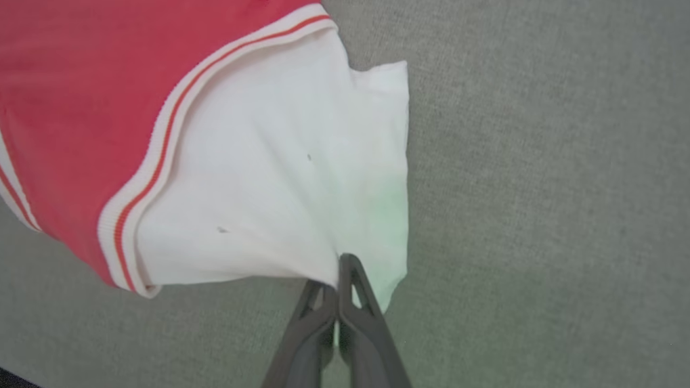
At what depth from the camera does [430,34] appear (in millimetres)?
179

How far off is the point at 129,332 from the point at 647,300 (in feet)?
0.86

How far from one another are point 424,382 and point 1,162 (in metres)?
0.22

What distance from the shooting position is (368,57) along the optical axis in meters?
0.18

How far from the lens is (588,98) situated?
0.18 meters

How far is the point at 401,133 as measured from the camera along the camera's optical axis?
14.9cm

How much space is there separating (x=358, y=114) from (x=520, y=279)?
11.1cm

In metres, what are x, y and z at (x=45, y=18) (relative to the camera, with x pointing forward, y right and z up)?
(0.158, -0.151, 0.089)

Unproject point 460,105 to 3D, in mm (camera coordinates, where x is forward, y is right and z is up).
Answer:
(174, 58, 44)

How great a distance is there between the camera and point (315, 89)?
146mm

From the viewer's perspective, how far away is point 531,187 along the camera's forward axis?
0.555 feet

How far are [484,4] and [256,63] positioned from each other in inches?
4.98

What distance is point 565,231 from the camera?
0.17 m

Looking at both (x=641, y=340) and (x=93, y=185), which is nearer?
(x=93, y=185)

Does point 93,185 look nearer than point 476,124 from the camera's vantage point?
Yes

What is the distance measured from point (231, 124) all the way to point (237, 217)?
0.04 m

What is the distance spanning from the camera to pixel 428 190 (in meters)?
0.17

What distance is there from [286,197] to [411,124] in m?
0.08

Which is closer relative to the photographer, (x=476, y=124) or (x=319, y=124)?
(x=319, y=124)

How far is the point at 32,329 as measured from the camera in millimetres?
168

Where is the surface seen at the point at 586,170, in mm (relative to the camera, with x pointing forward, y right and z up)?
(171, 120, 11)
